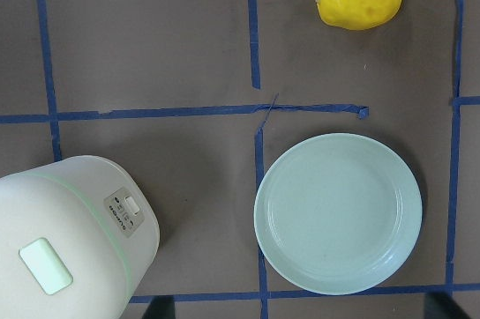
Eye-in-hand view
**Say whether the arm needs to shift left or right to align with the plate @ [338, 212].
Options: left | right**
right

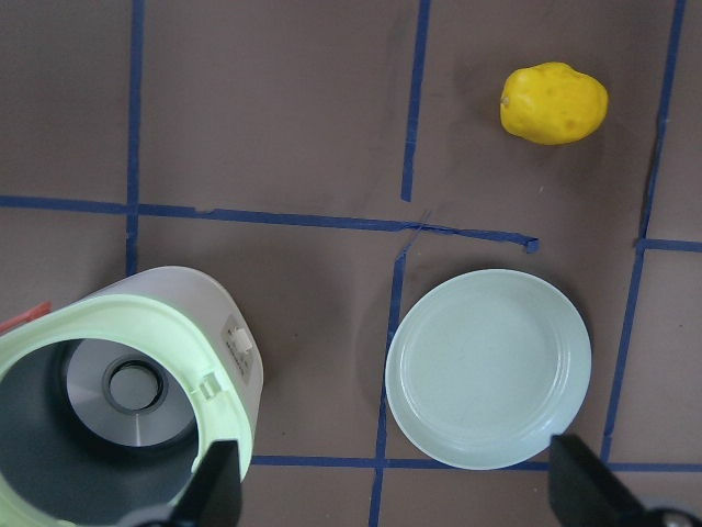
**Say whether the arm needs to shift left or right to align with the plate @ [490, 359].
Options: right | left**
right

